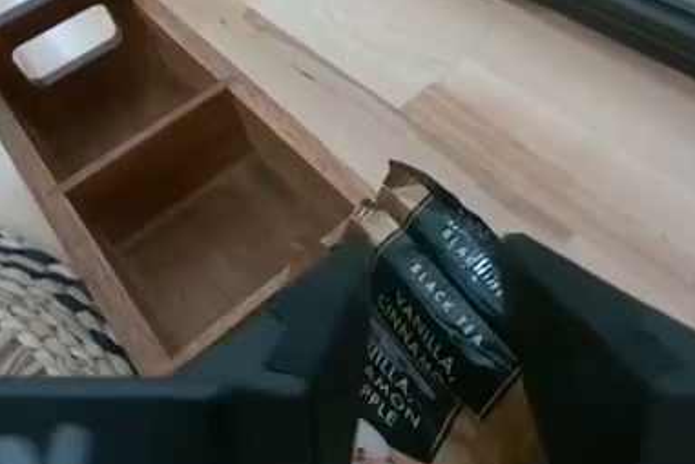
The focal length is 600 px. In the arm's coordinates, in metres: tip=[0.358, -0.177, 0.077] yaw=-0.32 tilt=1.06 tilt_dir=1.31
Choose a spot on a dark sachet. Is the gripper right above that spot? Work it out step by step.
Dark sachet: at (422, 304)
Spot straight below the gripper: (438, 300)
Offset right in the picture ≈ -0.004 m
Offset up in the picture ≈ 0.000 m
Picture right, in the arm's axes = (cos(yaw), sin(yaw)) = (cos(-0.32), sin(-0.32)) = (0.949, -0.315)
Picture up, in the arm's axes = (-sin(yaw), cos(yaw)) = (0.315, 0.949)
Move = offset right × picture right + offset up × picture up = -0.004 × (0.949, -0.315) + 0.000 × (0.315, 0.949) = (-0.004, 0.001) m
Target = tip + move = (0.358, -0.177) + (-0.004, 0.001) = (0.354, -0.176) m
Distance to move = √((-0.004)² + 0.001²) = 0.004 m
Lined up (within 0.02 m)? 0.004 < 0.02, so yes
